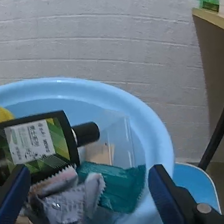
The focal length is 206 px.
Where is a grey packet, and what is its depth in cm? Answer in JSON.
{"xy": [65, 201], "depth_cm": 12.0}
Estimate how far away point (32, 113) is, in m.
0.289
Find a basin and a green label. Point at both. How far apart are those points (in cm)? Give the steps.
Basin: pixel (126, 101), depth ~ 24.4 cm
Green label: pixel (35, 144), depth ~ 17.8 cm
Difference across the image ~ 10.1 cm
Depth difference = 24.4 - 17.8 = 6.6 cm
Straight-line distance = sqrt(difference across the image**2 + depth difference**2) = sqrt(10.1**2 + 6.6**2) = 12.1 cm
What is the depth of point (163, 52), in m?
0.620
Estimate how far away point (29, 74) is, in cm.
72.8
